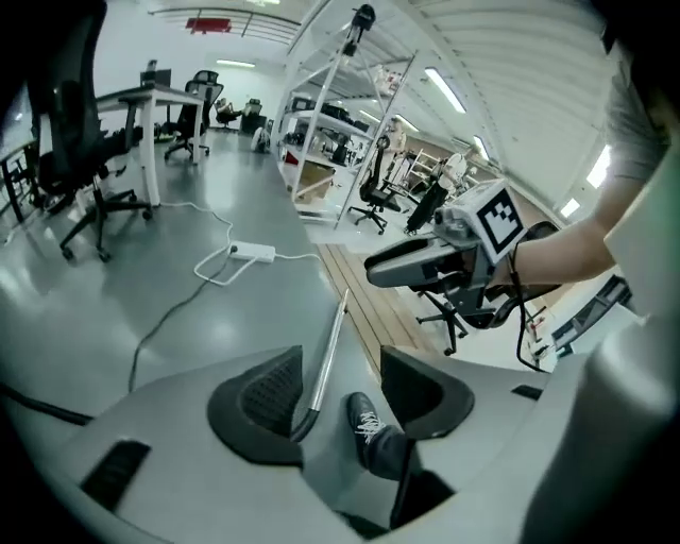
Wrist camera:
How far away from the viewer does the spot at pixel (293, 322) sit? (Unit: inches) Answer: 23.7
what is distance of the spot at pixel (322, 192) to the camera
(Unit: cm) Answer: 185.1
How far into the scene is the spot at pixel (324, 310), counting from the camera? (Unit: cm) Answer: 69.1
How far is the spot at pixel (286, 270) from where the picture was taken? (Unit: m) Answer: 0.767
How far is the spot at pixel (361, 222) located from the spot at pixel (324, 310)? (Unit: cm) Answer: 185.5
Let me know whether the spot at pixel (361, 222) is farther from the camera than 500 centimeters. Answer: No.
